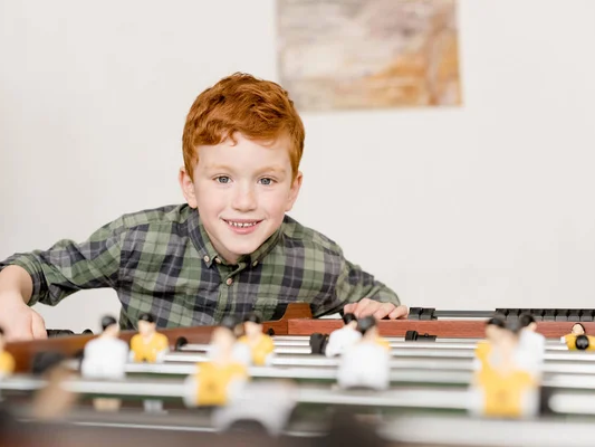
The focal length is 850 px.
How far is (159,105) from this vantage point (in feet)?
9.53

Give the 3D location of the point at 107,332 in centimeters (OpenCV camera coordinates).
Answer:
(-18, 11, 83)

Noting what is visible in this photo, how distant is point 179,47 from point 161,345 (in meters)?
2.19

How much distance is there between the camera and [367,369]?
0.64 m

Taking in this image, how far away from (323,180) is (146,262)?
50.4 inches

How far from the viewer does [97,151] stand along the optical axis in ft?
9.63

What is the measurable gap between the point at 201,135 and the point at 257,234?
7.5 inches

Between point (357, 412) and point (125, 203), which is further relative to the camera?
point (125, 203)

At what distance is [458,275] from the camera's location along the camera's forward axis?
268cm

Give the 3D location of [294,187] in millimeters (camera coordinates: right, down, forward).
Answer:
(-6, -66, 1560)

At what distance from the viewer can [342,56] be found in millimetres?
2743

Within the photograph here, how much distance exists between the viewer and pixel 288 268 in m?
1.63

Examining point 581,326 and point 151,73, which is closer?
point 581,326

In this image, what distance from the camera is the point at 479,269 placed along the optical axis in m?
2.67

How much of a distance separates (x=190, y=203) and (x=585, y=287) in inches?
59.9

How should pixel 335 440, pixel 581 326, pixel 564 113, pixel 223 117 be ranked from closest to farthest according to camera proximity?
pixel 335 440, pixel 581 326, pixel 223 117, pixel 564 113

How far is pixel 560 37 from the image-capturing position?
8.65 ft

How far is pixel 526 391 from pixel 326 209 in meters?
2.23

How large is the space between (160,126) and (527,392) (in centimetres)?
247

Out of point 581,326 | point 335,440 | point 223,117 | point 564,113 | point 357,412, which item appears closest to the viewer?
point 335,440

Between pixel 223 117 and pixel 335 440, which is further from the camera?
pixel 223 117

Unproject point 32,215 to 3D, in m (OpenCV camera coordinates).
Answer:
(-0.92, -0.03, 2.99)

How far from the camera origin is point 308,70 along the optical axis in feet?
9.04
